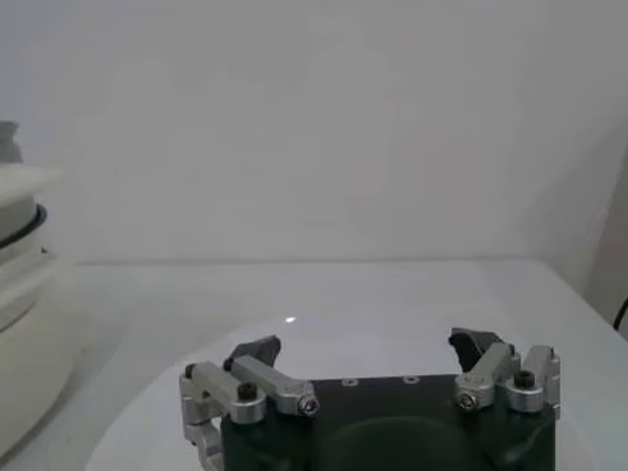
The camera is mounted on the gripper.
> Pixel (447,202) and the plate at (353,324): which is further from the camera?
pixel (447,202)
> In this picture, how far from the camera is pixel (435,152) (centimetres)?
55.3
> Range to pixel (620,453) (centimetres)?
27.1
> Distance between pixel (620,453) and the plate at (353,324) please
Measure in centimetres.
25.4
